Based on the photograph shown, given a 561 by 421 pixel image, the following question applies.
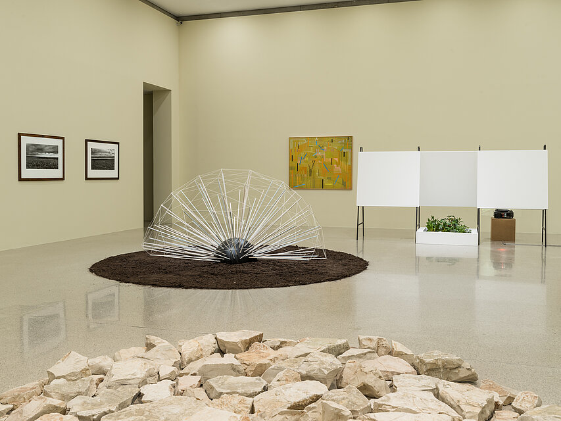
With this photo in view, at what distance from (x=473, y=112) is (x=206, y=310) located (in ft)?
23.0

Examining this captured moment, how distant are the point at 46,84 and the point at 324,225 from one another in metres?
5.09

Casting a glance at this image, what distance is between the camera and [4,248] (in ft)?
21.8

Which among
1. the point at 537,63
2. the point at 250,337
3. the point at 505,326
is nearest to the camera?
the point at 250,337

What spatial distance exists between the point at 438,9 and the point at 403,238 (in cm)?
409

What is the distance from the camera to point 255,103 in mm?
10188

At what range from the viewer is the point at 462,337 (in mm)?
2992

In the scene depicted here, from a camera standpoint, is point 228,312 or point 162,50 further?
point 162,50

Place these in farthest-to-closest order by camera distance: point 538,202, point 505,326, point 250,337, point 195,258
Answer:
point 538,202, point 195,258, point 505,326, point 250,337

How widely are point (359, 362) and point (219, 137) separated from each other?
27.7ft

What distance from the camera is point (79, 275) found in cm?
485

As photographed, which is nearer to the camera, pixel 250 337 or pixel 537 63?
pixel 250 337

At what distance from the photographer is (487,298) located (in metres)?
3.97

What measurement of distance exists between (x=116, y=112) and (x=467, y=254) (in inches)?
230

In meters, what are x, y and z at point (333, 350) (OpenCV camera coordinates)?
(0.25, 0.66, 2.54)

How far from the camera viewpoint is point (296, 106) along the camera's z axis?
9.93 meters

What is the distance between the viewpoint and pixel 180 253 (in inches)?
230

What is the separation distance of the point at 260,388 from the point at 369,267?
336 cm

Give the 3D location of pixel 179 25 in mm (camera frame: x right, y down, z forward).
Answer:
(-1983, -3634, 10665)

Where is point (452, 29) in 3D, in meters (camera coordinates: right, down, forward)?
(2.89, -3.05, 9.12)

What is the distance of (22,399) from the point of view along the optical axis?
2.05 meters

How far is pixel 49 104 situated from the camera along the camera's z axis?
7346mm

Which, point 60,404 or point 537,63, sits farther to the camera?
point 537,63
